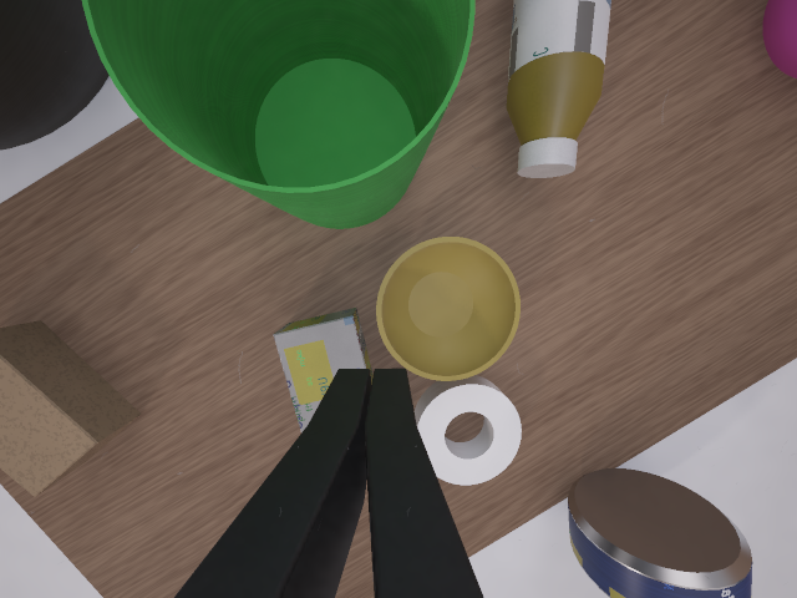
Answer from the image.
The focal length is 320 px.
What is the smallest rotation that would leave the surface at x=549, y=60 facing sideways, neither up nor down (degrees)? 57 degrees
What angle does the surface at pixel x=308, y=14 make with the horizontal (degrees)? 89 degrees
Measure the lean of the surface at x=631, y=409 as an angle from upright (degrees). 90 degrees
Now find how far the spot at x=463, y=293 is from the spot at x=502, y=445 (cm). 10.1 centimeters
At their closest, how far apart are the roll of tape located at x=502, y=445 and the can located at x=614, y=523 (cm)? 4.6 centimeters
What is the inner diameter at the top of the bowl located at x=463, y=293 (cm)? 7.7 centimeters
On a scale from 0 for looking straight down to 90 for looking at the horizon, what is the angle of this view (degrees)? 8 degrees
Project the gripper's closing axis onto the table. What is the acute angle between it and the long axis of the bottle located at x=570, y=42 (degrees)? 87 degrees
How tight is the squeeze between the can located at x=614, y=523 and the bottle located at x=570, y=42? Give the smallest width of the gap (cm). 20.3 centimeters
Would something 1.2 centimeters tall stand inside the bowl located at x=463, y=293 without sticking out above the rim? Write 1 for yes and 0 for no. 1
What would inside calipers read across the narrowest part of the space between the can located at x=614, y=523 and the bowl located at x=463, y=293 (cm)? 10.8 centimeters
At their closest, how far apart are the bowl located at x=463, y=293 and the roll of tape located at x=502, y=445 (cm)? 1.0 centimeters
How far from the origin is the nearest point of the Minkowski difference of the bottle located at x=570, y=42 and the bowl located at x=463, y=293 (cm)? 4.7 centimeters
